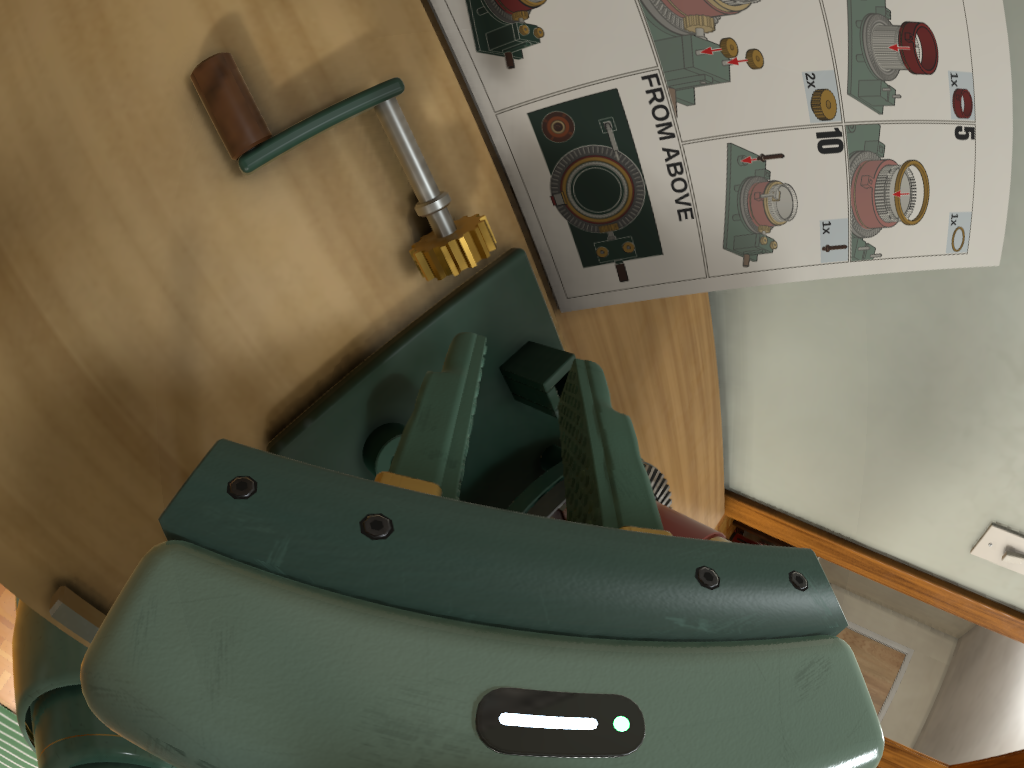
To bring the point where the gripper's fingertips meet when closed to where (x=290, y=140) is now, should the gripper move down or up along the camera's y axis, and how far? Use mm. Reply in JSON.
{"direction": "up", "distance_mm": 86}

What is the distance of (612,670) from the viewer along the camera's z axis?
4.6 cm

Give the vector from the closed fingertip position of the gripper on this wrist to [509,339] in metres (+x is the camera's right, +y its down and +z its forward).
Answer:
(-0.005, -0.020, 0.090)

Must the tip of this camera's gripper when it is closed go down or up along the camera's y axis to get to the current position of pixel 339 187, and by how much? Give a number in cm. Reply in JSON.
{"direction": "up", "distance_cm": 8.0}

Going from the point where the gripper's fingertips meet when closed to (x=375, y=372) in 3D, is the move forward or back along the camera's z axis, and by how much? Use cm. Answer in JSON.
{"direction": "forward", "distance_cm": 4.4}

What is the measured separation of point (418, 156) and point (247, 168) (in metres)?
0.070

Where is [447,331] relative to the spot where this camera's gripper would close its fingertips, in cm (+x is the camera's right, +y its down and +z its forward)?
(-3.5, -2.1, 6.3)

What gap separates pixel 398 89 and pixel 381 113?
0.040 feet

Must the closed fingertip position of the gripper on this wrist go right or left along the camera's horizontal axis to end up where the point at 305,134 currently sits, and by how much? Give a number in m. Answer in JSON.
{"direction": "left", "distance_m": 0.081}

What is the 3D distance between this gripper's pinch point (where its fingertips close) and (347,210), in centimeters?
10.7

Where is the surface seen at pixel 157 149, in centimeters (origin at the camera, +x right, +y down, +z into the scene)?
(-13.4, -8.9, 11.8)

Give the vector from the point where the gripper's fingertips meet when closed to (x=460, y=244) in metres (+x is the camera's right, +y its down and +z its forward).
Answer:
(-0.025, -0.054, 0.028)

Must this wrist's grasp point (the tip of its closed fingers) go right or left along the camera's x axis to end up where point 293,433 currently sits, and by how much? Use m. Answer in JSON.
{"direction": "left", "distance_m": 0.098}

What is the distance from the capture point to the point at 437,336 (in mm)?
213

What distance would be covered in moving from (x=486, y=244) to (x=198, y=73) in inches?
5.58

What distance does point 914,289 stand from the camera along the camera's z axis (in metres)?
0.269

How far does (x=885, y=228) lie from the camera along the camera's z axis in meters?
0.179

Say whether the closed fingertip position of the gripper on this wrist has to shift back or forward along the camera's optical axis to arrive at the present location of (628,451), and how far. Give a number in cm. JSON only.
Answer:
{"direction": "back", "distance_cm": 4.3}

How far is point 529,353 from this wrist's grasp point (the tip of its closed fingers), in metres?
0.090

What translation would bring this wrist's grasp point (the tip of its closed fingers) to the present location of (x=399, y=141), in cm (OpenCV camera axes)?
(-5.0, -9.5, 1.0)
